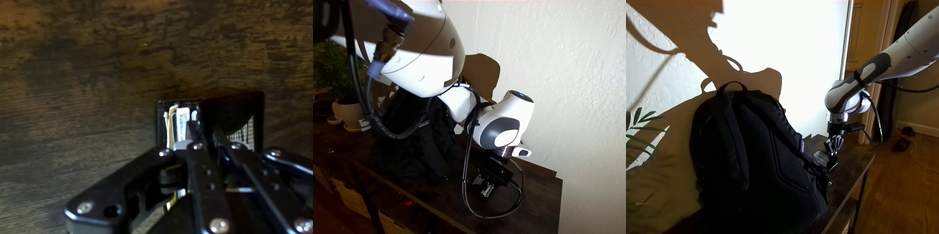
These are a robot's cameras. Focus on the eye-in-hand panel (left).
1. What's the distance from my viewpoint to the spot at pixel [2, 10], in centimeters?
Maybe 15.8 cm.
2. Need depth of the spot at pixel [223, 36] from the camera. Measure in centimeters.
Estimated at 18.6 cm.
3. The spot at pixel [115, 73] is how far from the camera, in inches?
It's about 7.1 in away.
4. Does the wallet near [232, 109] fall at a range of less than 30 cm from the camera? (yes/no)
yes
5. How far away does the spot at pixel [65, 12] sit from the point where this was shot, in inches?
That's 6.5 in.
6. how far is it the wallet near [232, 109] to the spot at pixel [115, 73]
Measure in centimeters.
About 9.0 cm, straight-line.
